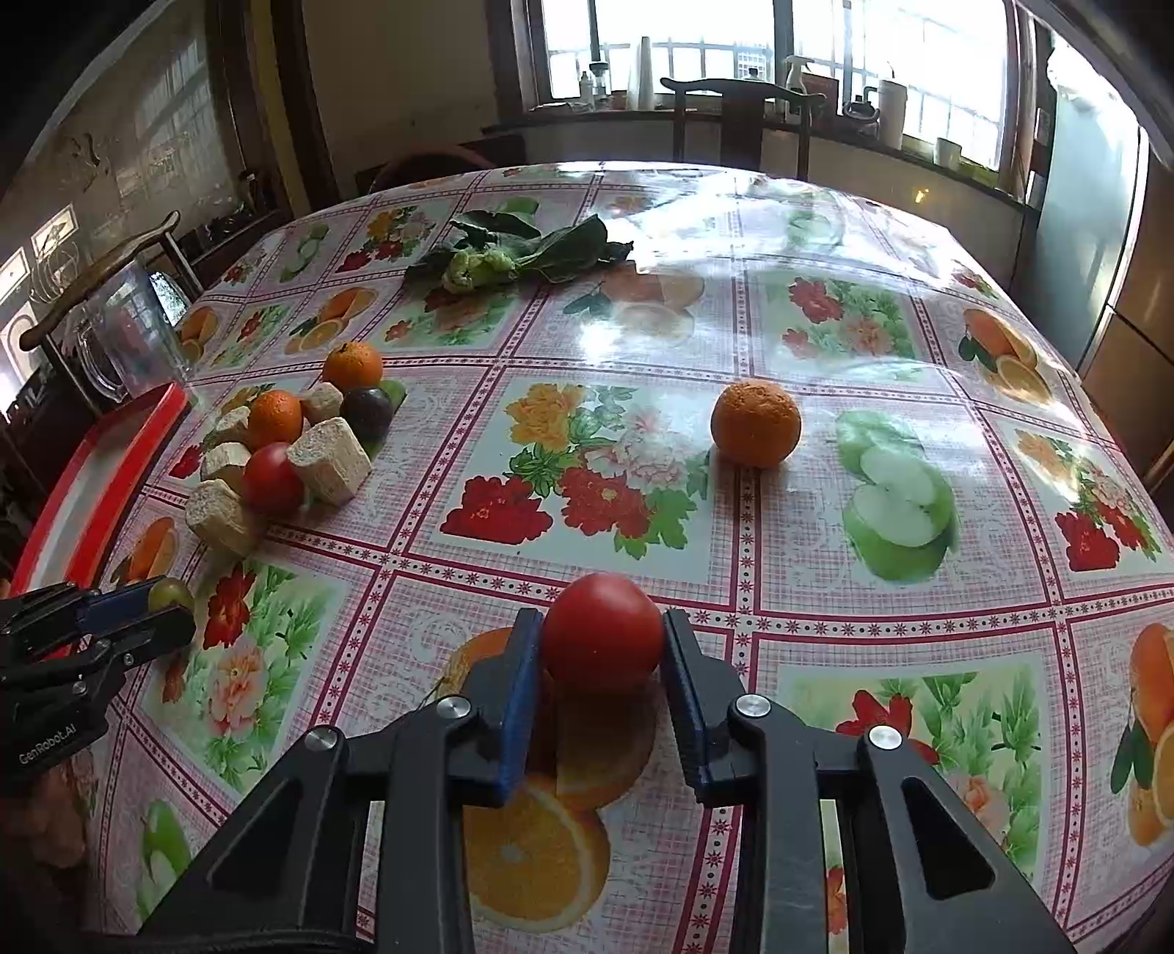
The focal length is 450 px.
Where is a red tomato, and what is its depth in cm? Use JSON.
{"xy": [603, 631], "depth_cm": 10.3}
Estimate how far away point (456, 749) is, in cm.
6.8
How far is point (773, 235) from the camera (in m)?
0.28
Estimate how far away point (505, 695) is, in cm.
8.1
